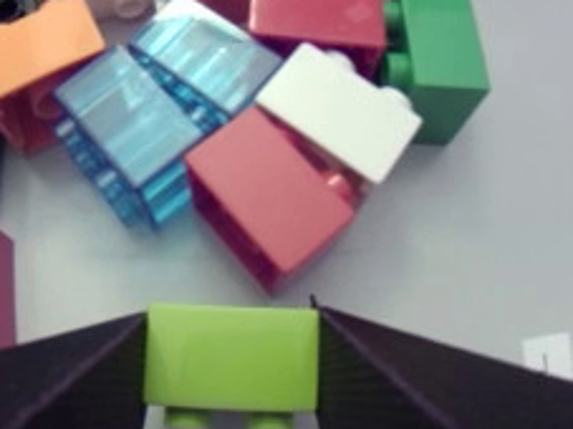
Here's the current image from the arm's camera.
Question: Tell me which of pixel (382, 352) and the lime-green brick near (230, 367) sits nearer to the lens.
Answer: Pixel (382, 352) is in front.

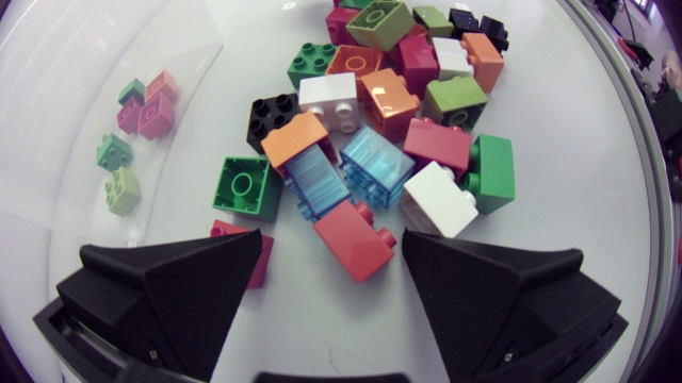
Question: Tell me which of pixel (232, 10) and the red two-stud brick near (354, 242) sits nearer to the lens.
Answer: The red two-stud brick near (354, 242) is in front.

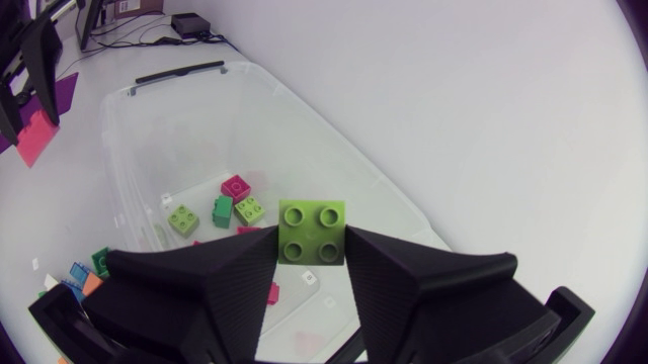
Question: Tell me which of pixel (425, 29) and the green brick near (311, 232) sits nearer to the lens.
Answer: The green brick near (311, 232) is in front.

